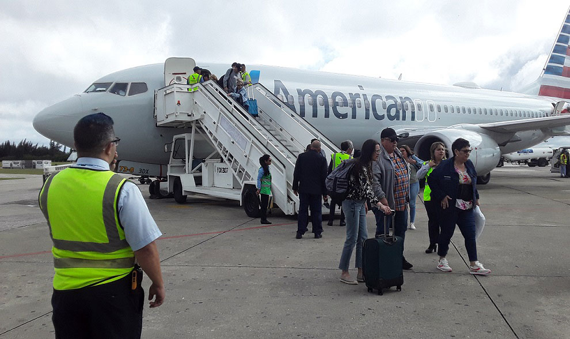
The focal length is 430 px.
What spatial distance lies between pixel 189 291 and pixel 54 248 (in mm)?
2320

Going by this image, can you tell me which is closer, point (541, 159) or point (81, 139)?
point (81, 139)

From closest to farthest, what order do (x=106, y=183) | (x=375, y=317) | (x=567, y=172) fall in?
1. (x=106, y=183)
2. (x=375, y=317)
3. (x=567, y=172)

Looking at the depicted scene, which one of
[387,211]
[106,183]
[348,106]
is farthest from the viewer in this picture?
[348,106]

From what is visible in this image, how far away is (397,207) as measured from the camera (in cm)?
475

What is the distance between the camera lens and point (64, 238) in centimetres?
190

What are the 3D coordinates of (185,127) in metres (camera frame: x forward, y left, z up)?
(10.68, 2.47, 1.05)

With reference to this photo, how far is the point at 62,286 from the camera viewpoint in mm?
1876

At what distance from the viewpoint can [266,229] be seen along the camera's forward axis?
7.30m

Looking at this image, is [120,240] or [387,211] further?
[387,211]

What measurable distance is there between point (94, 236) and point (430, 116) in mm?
14998

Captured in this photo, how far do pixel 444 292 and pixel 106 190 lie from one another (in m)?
3.33

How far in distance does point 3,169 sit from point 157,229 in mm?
53588

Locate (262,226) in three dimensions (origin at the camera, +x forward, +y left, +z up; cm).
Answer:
(756, 39, -101)

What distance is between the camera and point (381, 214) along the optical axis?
5074 mm

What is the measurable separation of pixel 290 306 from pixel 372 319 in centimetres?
71

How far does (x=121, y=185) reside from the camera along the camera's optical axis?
1872mm

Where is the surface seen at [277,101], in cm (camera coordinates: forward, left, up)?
(1041, 17, 164)

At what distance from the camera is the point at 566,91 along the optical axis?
25109 mm

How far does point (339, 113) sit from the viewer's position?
1288cm

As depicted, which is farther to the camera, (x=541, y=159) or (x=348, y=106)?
(x=541, y=159)

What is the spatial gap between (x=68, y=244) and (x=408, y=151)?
6.30 m

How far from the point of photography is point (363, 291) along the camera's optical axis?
4.16 meters
